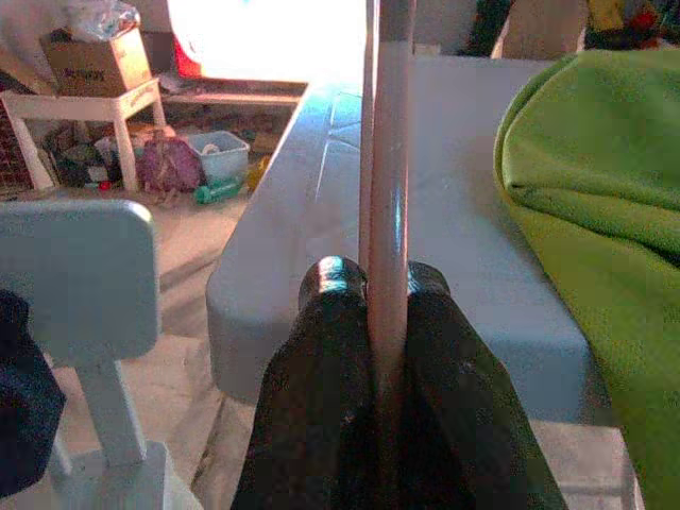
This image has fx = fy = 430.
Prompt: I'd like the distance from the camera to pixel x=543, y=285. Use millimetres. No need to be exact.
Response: ~159 millimetres

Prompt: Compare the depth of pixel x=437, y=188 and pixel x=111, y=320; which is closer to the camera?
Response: pixel x=437, y=188

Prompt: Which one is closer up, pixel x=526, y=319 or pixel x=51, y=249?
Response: pixel x=526, y=319

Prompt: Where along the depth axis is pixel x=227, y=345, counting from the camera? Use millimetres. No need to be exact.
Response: ~143 millimetres

